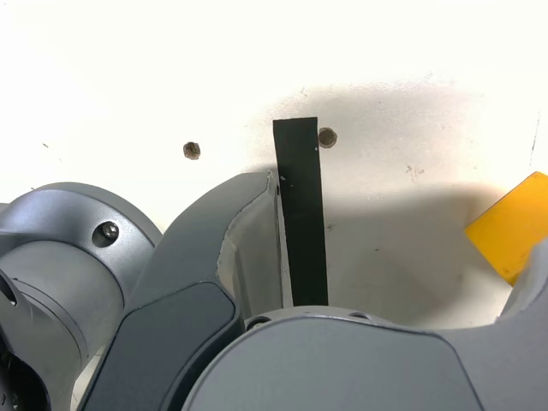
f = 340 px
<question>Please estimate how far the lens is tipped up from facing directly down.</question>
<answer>Approx. 25 deg</answer>
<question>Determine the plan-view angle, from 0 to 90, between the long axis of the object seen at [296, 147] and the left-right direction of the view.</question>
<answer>Approx. 83 deg</answer>
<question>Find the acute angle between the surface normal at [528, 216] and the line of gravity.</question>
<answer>Approx. 80 deg</answer>
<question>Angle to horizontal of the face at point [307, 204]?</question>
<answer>Approx. 0 deg</answer>
